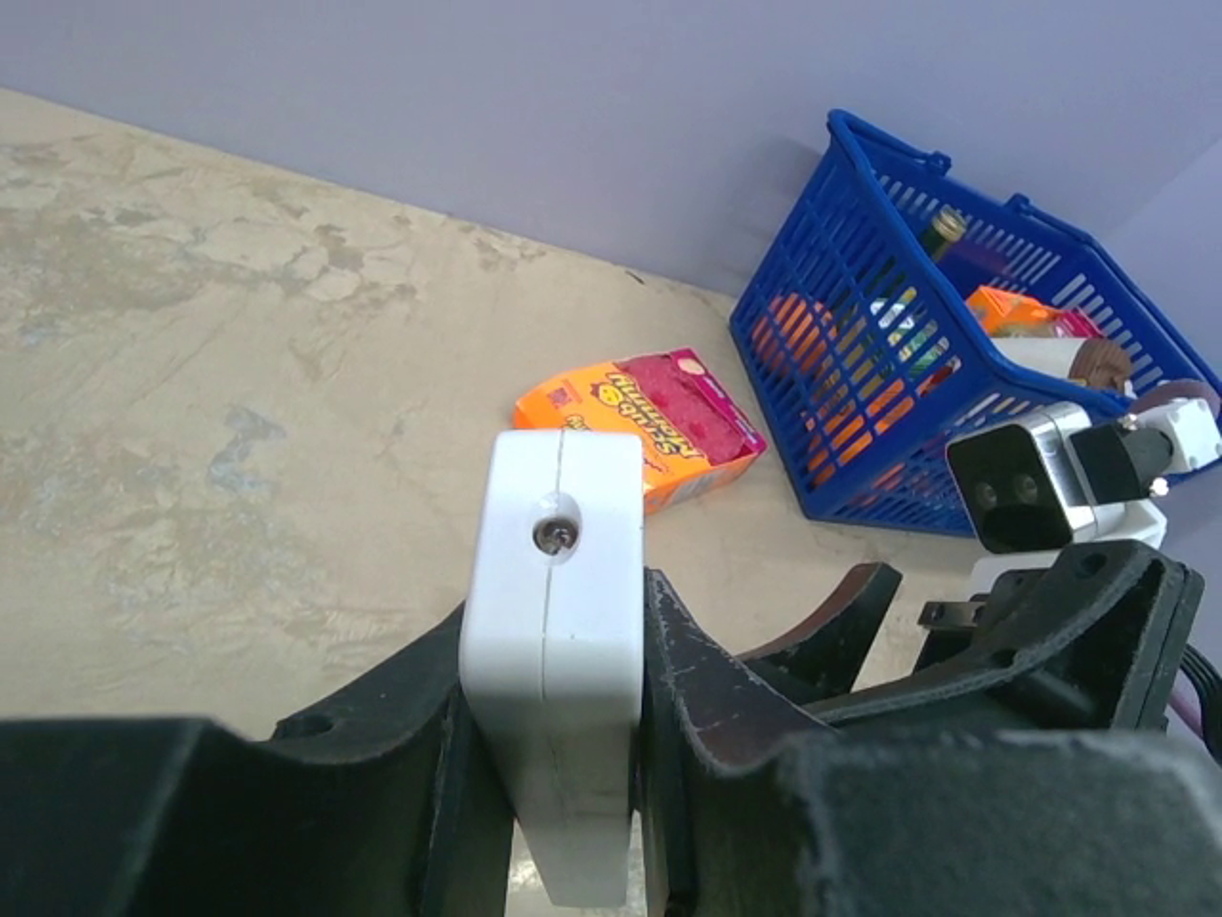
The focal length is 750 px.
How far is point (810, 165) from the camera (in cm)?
65.2
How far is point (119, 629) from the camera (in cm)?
31.9
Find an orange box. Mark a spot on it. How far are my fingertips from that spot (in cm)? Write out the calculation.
Where the fingertips would meet: pixel (581, 587), depth ≈ 14.8 cm
Orange box: pixel (600, 396), depth ≈ 50.2 cm
Ahead = object depth − fingertip depth = 50.2 − 14.8 = 35.4 cm
Right of the fingertips ≈ -0.7 cm
Down from the fingertips ≈ -7.0 cm
Total distance = √(ahead² + right² + down²) = √(35.4² + (-0.7)² + (-7.0)²) = 36.1 cm
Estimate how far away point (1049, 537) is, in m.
0.226
